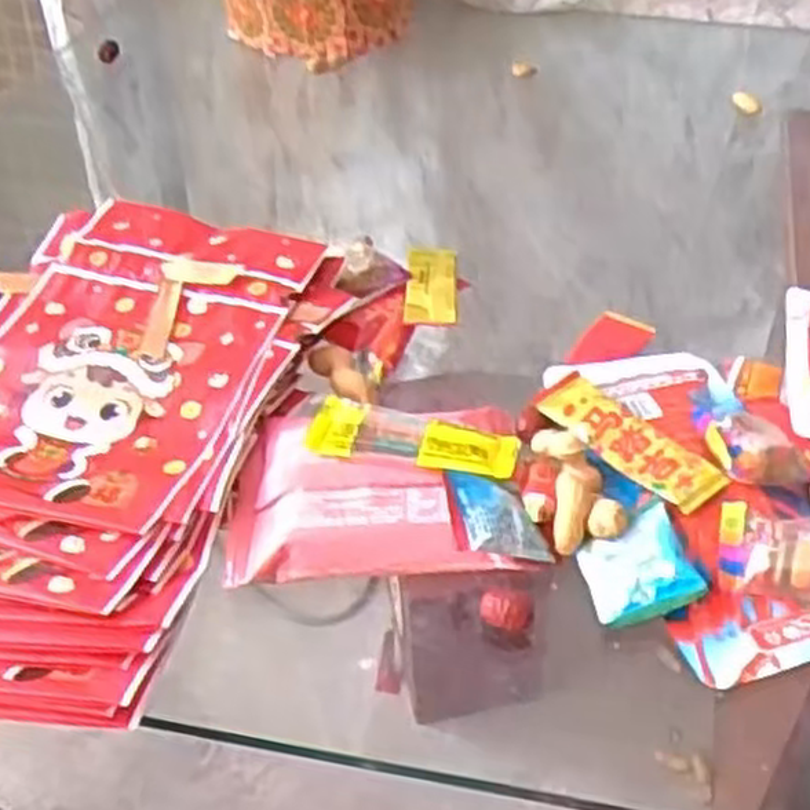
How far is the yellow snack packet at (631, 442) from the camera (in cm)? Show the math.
Edge pixels: (547, 387), (712, 498)
True size: about 10.0 cm
Size in pixels = sqrt((712 - 547)^2 + (498 - 387)^2) = 199 px
Focal length: about 1020 px
Distance from the camera = focal length * true size / size in pixels = 1020 * 10.0 / 199 = 51.3 cm
